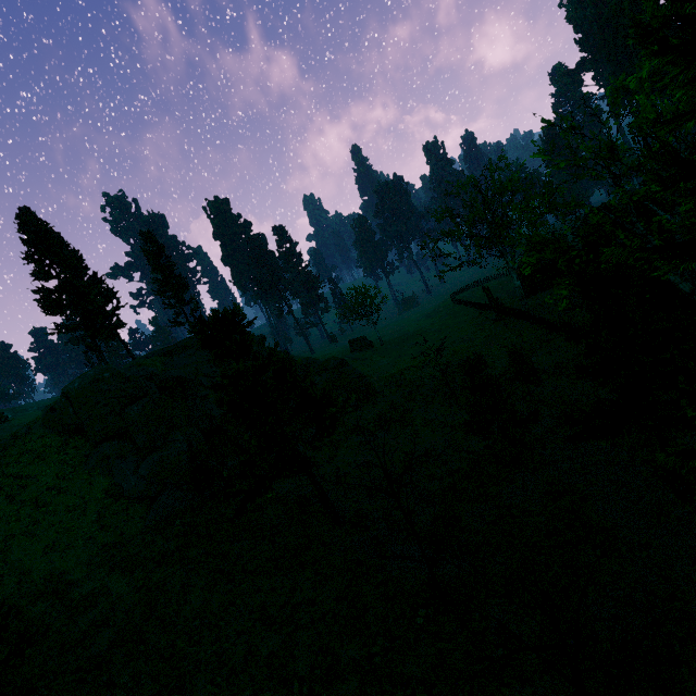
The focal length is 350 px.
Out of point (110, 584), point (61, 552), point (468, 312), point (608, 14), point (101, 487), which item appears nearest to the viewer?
point (110, 584)

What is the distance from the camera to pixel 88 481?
22.3m

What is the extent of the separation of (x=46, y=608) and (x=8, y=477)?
1077 centimetres

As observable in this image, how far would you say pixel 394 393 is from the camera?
3278cm

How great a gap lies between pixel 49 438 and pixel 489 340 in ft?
127

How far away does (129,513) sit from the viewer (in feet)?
70.4

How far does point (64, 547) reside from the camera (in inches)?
788

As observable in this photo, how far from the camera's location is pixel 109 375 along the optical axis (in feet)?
79.4

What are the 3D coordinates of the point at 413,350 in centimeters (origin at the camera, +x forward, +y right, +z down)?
(4566, 863, 36)

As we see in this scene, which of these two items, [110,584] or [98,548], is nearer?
[110,584]

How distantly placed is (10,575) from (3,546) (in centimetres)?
194

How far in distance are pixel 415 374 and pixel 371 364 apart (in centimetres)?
1083

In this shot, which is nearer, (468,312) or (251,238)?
(468,312)

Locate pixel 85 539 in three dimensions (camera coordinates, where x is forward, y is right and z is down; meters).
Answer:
(20.28, -15.31, 11.19)

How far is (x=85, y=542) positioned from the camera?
2019cm

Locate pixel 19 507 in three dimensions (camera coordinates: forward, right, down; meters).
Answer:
(20.94, -19.79, 9.59)

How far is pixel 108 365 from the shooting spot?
80.3ft

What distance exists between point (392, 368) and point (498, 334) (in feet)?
40.6

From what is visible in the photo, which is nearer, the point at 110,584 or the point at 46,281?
the point at 110,584

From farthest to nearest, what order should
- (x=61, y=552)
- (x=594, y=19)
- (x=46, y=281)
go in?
(x=594, y=19), (x=46, y=281), (x=61, y=552)

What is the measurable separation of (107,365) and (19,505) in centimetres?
942

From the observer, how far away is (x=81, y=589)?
16.3 metres

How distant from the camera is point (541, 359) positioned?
2805cm
